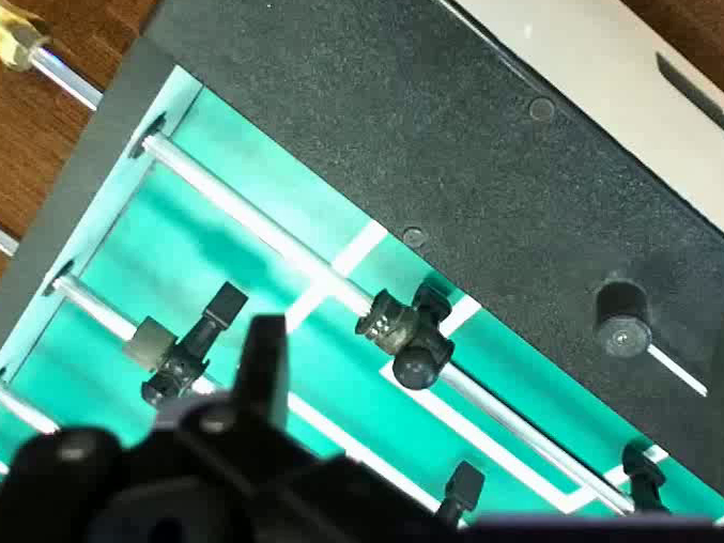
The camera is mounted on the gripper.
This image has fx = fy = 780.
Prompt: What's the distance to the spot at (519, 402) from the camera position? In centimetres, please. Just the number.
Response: 63.8

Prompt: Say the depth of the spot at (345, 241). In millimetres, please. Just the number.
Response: 585

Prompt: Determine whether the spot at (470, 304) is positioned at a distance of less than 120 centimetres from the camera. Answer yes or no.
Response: yes

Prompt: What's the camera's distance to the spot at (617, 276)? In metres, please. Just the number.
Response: 0.430

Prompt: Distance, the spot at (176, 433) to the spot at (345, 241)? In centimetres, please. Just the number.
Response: 47.5

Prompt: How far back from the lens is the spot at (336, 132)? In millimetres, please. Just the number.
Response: 416

